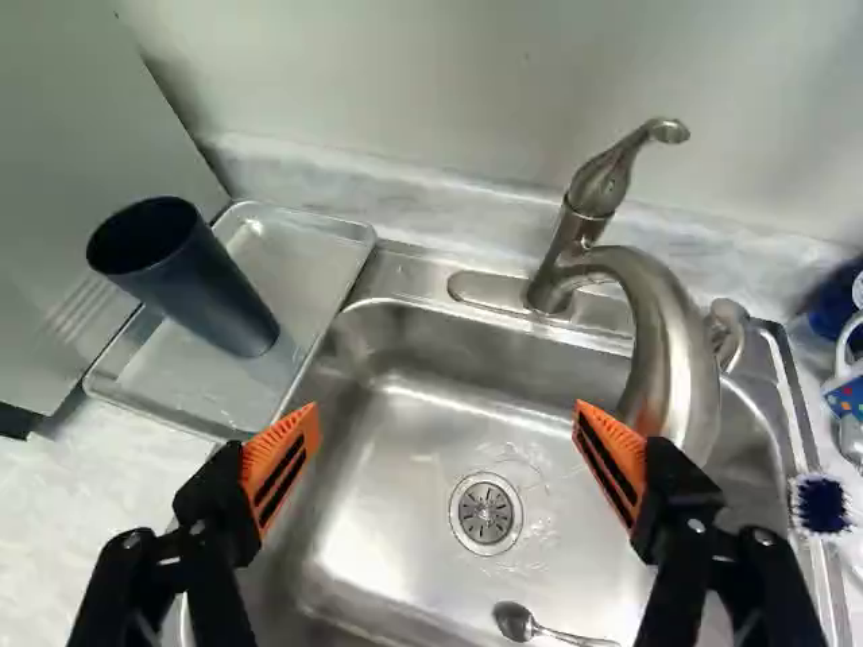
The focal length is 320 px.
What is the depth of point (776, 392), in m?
0.37
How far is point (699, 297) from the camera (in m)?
0.44
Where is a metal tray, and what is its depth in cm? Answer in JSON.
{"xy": [308, 256], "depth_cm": 46.3}
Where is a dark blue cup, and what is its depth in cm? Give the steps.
Position in the image: (190, 281)
Endpoints: (166, 316), (217, 238)
Span in pixels = sqrt((217 - 166)**2 + (316 - 238)**2) = 93 px
Actual span ~ 8.2 cm
Depth = focal length * actual span / span in pixels = 320 * 8.2 / 93 = 28.2 cm
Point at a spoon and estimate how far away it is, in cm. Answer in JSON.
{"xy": [519, 623], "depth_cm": 42.7}
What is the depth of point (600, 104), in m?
0.32
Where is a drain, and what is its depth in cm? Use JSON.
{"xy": [486, 514], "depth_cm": 49.8}
